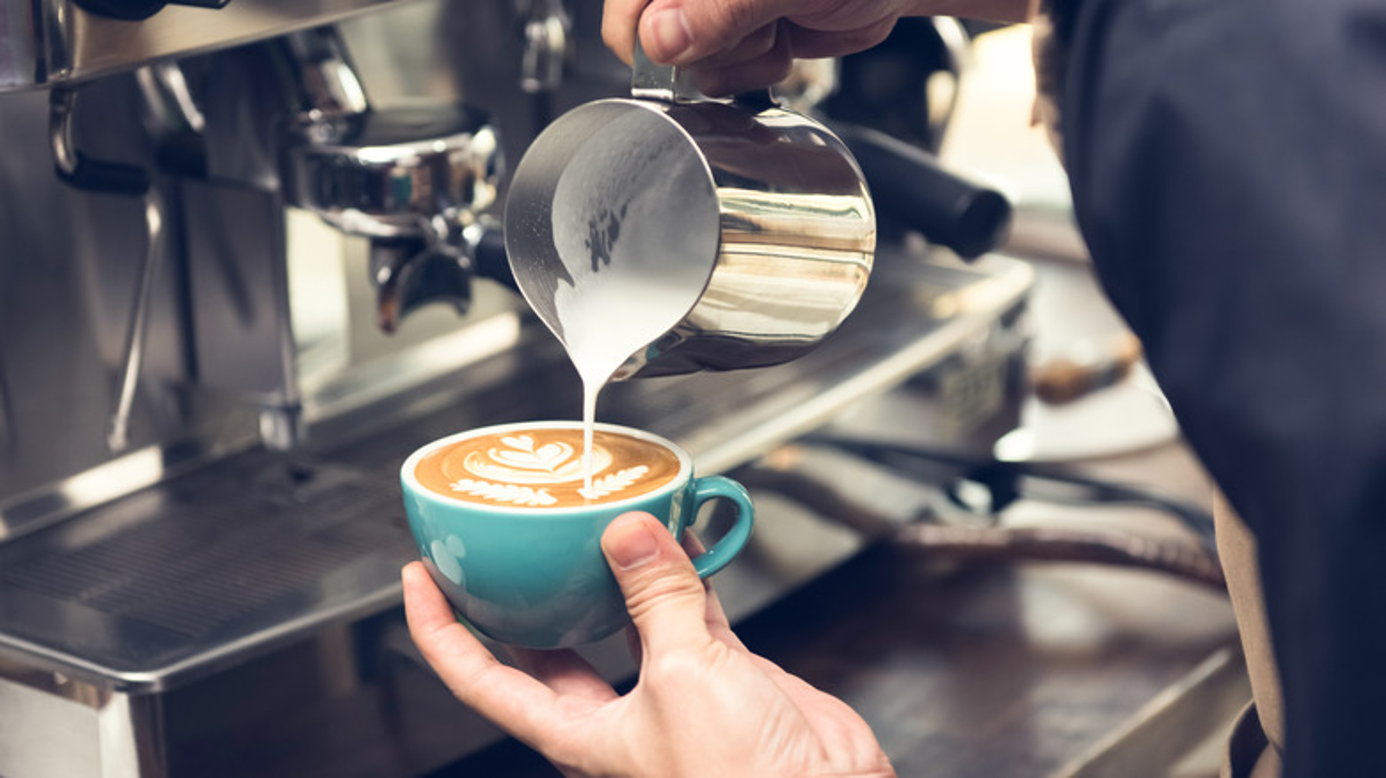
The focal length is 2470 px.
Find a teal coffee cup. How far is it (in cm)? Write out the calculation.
Pixel: (549, 521)
Endpoints: (414, 539), (748, 500)
Apparent size = √((748 - 414)² + (539 - 500)²) = 336 px
Actual size ≈ 11.1 cm
Distance from the camera = focal length × actual size / apparent size = 2470 × 11.1 / 336 = 81.6 cm
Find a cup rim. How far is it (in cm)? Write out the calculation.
Pixel: (542, 512)
Endpoints: (400, 473), (692, 466)
Apparent size = √((692 - 400)² + (473 - 466)²) = 292 px
Actual size ≈ 9.6 cm
Distance from the camera = focal length × actual size / apparent size = 2470 × 9.6 / 292 = 81.2 cm
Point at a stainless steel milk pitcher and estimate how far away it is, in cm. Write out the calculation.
Pixel: (693, 222)
Endpoints: (512, 187), (871, 258)
Apparent size = √((871 - 512)² + (258 - 187)²) = 366 px
Actual size ≈ 12.4 cm
Distance from the camera = focal length × actual size / apparent size = 2470 × 12.4 / 366 = 83.7 cm
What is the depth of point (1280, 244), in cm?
60.9
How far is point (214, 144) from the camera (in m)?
1.02
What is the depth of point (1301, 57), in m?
0.61
